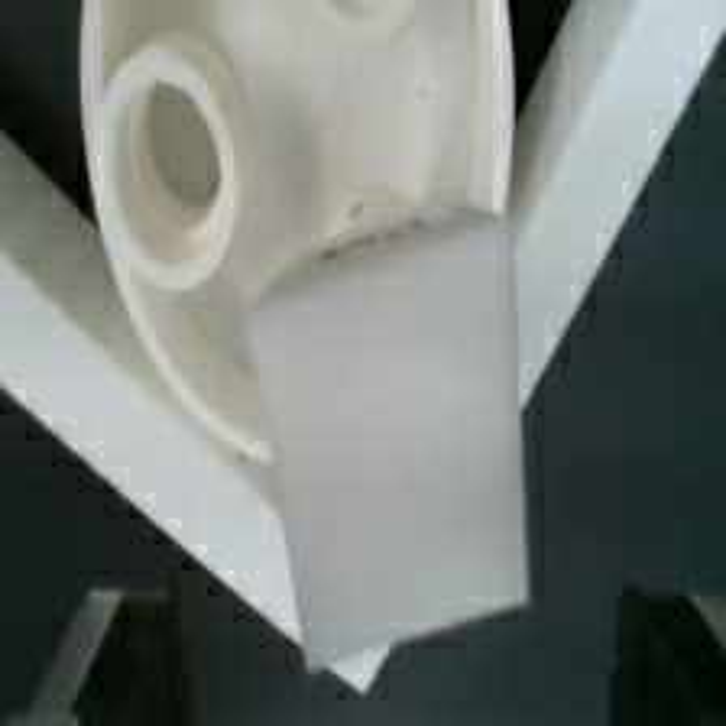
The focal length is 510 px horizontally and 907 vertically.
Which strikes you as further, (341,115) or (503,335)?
(341,115)

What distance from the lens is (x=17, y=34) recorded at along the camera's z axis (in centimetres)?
14.1

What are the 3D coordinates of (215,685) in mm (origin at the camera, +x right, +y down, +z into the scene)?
(-60, 73, 202)

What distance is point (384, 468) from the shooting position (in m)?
0.073

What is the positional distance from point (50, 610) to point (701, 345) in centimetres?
23.8

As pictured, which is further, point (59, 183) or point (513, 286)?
point (59, 183)

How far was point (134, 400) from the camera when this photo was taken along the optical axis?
0.136 meters

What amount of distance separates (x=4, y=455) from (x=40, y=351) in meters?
0.059

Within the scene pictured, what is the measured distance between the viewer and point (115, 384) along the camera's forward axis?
13.5 cm

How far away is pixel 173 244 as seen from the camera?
133mm

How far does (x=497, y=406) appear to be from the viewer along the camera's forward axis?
0.237 ft

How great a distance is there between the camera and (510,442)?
0.074m

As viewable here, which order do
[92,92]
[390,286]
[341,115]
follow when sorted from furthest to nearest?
[341,115], [92,92], [390,286]

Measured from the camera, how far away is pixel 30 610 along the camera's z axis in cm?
18.8

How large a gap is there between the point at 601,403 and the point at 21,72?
7.51 inches

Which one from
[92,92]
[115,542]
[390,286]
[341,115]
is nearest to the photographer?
[390,286]

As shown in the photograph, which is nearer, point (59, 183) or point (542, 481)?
point (59, 183)

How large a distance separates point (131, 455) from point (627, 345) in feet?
0.518

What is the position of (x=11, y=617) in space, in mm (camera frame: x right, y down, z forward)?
(-131, 54, 188)

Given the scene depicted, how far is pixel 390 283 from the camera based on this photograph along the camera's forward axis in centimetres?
6.7

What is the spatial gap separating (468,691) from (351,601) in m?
0.150

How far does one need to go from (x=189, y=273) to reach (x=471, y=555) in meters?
0.084

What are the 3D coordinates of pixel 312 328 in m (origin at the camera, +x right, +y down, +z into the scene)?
(-0.007, -0.002, 0.068)
